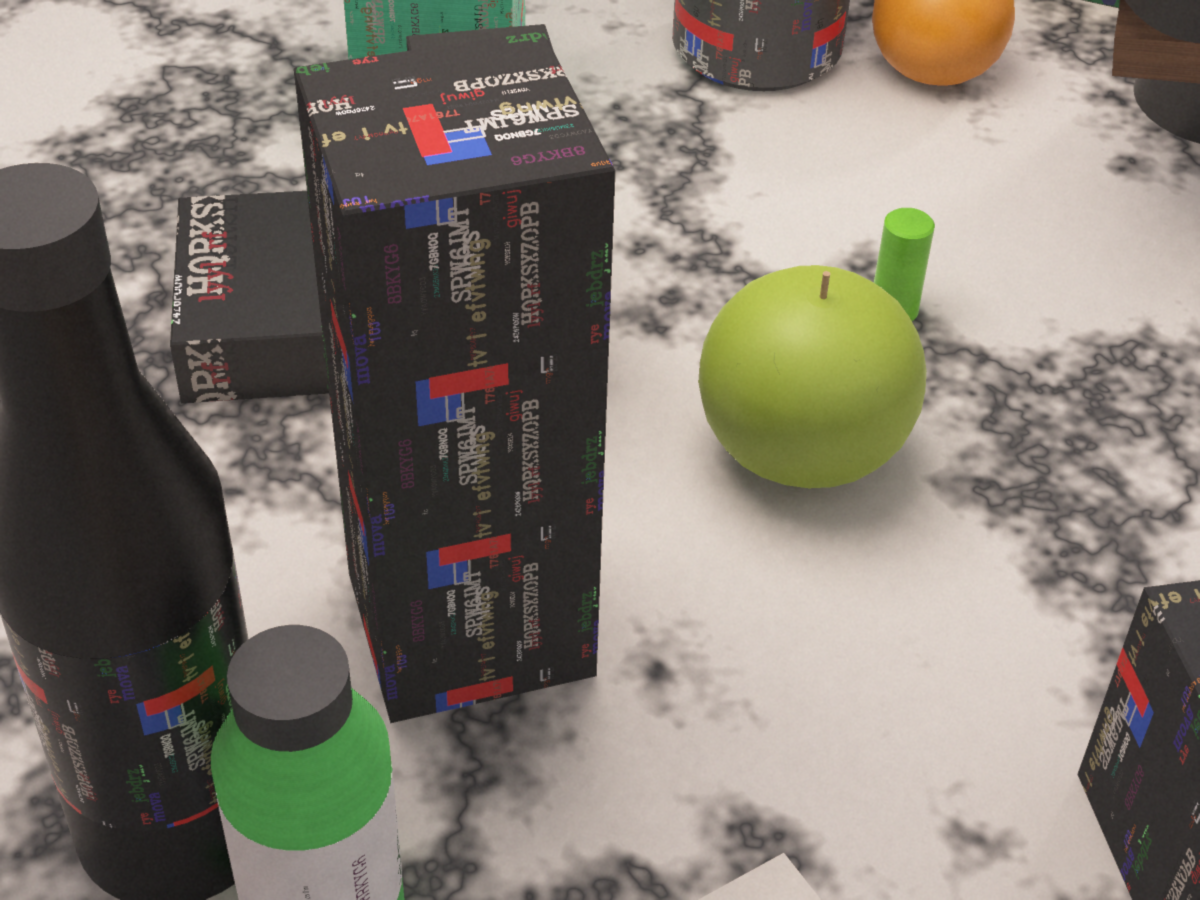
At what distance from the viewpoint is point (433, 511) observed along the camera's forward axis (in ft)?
1.70

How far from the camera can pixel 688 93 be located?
2.731 ft

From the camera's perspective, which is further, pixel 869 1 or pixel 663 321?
pixel 869 1

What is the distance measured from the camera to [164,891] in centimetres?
52.5

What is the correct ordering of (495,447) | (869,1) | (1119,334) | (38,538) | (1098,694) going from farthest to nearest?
(869,1) → (1119,334) → (1098,694) → (495,447) → (38,538)

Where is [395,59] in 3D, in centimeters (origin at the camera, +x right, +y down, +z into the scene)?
(-5.4, -10.3, 48.3)

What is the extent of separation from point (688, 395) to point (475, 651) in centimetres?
16.5

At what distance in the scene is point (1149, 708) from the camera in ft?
1.69

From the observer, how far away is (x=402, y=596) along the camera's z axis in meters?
0.54

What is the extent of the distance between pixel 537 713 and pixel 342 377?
0.14 meters

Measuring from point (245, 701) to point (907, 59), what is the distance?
49.1 cm

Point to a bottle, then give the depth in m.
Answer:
(109,557), 0.431 m

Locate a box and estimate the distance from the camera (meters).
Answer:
(246, 299), 0.677 meters

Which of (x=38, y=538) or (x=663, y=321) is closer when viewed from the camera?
(x=38, y=538)

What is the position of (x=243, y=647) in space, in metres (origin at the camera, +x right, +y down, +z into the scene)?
(-0.089, 0.050, 0.460)

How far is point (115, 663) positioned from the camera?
45.2cm

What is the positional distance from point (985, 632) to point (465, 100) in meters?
0.26

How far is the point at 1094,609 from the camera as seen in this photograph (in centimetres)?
62.0

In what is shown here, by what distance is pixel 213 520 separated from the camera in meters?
0.45
